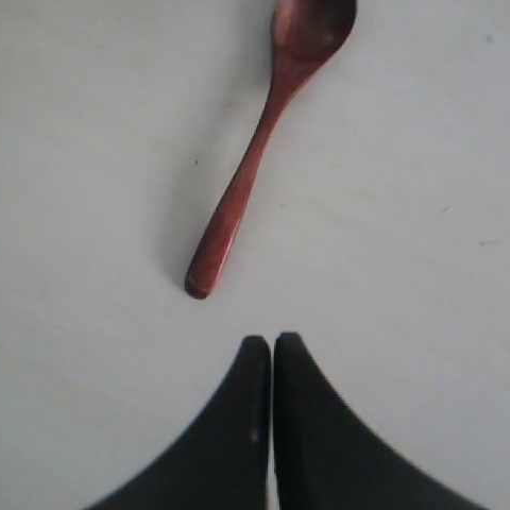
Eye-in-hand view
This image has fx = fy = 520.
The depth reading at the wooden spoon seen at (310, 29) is 266 millimetres.
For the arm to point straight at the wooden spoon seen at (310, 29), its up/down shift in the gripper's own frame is 75 millimetres up.
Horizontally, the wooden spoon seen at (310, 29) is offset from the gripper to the right.
